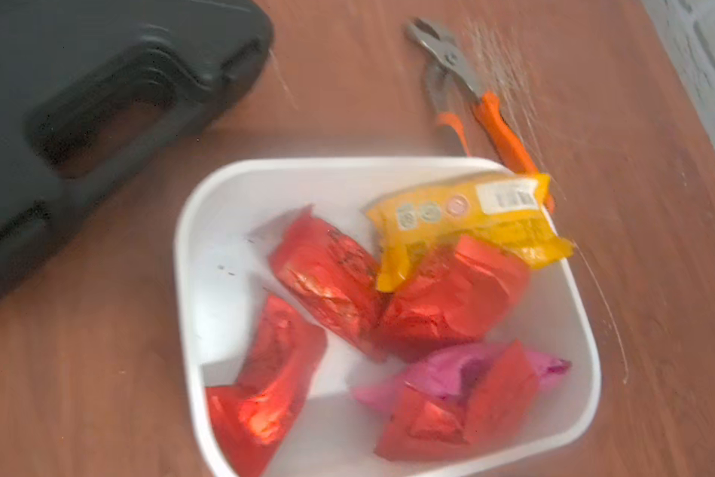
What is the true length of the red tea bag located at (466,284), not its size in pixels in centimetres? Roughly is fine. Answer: About 9 cm
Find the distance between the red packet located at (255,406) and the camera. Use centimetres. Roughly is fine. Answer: About 26 cm
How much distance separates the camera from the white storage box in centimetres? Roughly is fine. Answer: About 29 cm
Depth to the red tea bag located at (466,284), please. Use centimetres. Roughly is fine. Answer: About 29 cm
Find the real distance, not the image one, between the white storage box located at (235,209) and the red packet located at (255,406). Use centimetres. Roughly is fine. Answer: About 10 cm
